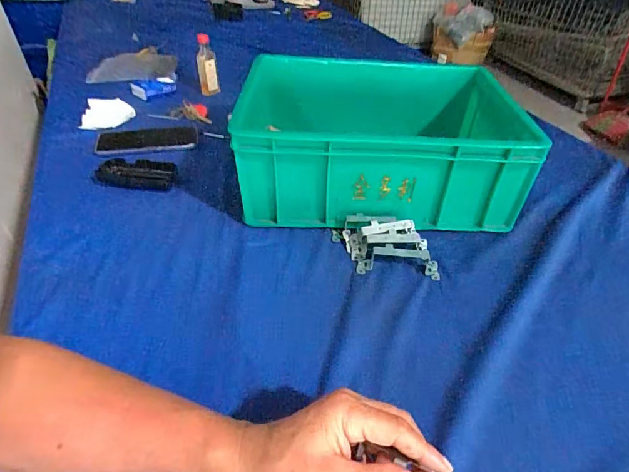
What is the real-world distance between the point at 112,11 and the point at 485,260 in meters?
1.435

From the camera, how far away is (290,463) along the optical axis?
0.267 m

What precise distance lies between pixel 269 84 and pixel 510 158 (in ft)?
1.465

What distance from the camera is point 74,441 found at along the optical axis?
300 mm

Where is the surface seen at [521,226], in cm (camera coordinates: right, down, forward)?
(30.8, -1.4, 56.6)

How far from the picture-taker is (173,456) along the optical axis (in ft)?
0.974

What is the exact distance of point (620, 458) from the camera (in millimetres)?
327

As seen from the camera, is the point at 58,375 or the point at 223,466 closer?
the point at 223,466

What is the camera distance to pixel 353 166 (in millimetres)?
496

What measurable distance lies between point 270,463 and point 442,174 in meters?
0.381

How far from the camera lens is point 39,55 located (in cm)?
138.7

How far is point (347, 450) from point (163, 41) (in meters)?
1.322

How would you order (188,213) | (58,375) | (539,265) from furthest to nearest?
1. (188,213)
2. (539,265)
3. (58,375)

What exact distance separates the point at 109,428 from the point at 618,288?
56.9cm

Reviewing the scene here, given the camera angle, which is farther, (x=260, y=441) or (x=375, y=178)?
(x=375, y=178)

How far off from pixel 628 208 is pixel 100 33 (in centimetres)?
146.8

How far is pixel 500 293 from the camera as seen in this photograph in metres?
0.474

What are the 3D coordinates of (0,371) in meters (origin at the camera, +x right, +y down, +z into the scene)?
(-0.230, 0.100, 0.316)

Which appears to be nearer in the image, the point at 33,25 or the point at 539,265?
the point at 539,265

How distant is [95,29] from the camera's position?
4.263ft

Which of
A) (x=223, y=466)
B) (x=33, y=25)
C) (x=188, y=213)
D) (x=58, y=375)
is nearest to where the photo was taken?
(x=223, y=466)

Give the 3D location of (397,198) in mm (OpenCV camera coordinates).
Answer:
(114, -51, 534)

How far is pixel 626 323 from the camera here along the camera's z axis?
17.13 inches
